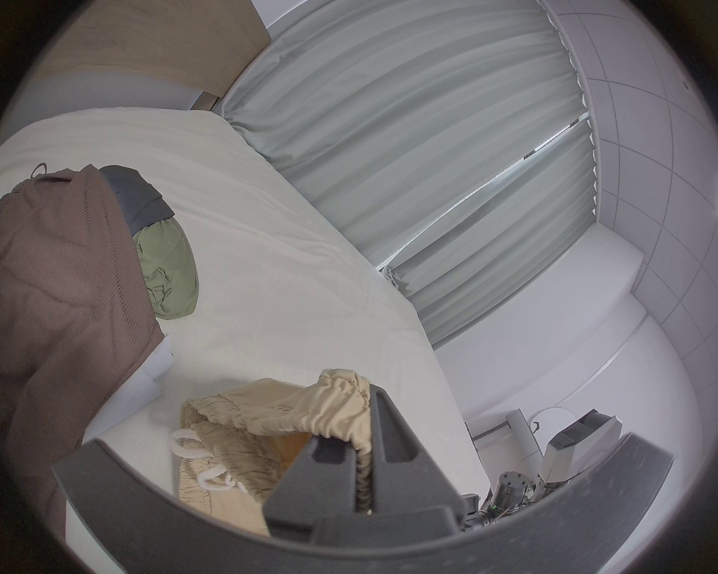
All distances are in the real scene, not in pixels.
A straight line from the spot at (506,375) to the spot at (214,306) would be 2.40 m long.
When the spot at (506,375) and the spot at (420,182) are compared by camera distance, the farther is the spot at (506,375).
The estimated distance from the spot at (508,402) to the spot at (420,182) is 2.32 m.
As far as I can tell, the spot at (518,302) is 1.75 m from the camera.
Seen from the camera, of the spot at (389,147) and the spot at (487,280) the further one is the spot at (487,280).
When the spot at (214,306) and the spot at (508,402) are compared by distance to the camera, the closer is the spot at (214,306).
The real-world distance between the spot at (487,280) and the spot at (518,302) is approximately 0.62 m.
